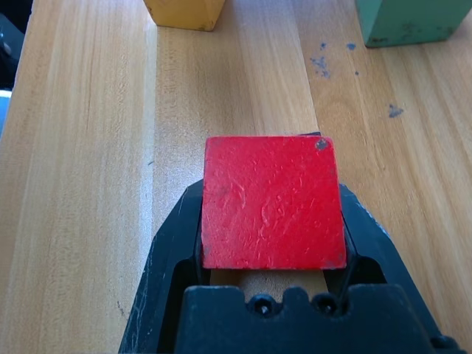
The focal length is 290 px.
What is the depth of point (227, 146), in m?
0.102
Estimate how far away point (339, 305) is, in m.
0.060
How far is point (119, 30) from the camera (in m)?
0.191
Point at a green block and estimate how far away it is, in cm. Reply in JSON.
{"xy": [391, 22], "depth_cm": 13.6}
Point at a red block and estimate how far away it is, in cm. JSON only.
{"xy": [271, 209], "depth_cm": 9.2}
